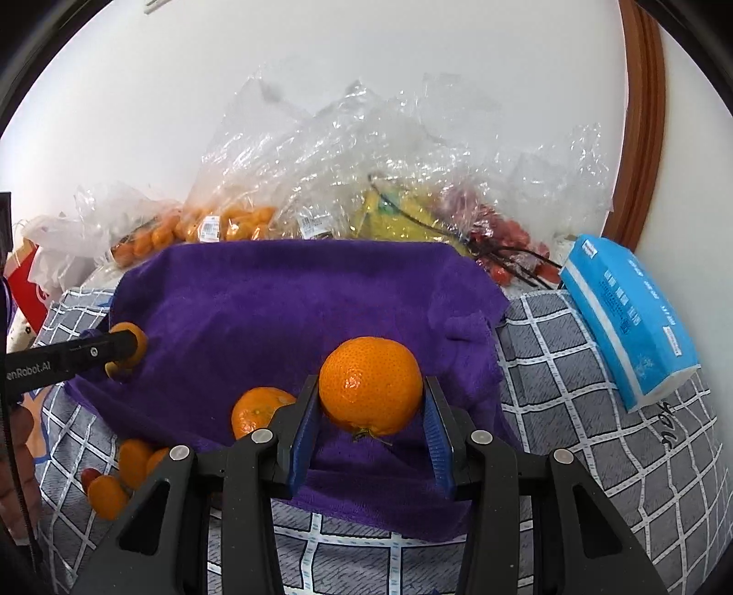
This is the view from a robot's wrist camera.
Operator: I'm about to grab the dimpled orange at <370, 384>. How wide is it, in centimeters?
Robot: about 4.0 cm
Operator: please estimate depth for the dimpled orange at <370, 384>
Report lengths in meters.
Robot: about 0.097 m
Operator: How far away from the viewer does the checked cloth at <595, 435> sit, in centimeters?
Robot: about 12.7 cm
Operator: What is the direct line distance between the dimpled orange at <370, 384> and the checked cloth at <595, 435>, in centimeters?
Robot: about 15.8 cm
